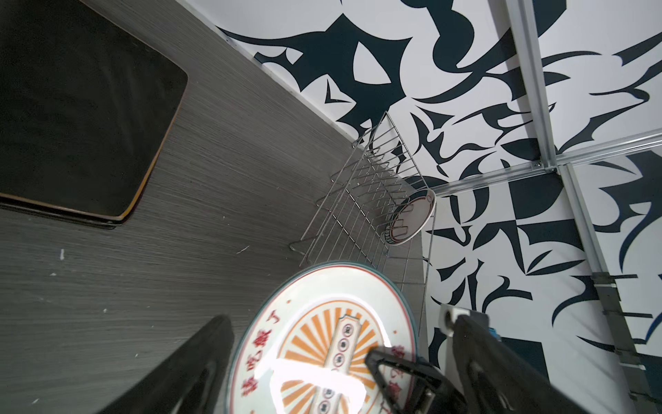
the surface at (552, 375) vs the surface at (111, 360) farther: The surface at (552, 375).
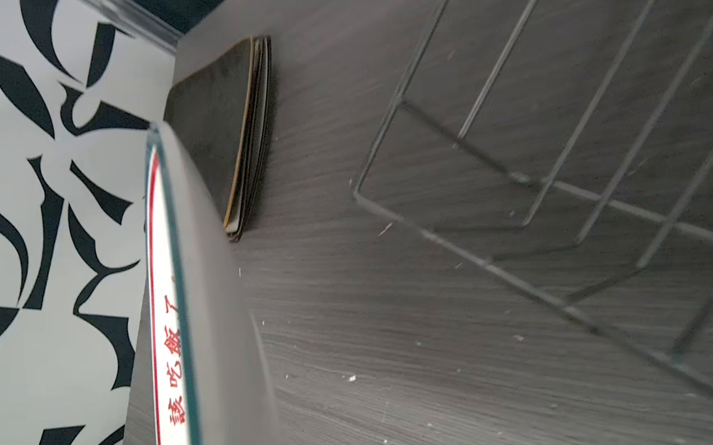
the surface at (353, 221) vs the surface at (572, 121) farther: The surface at (353, 221).
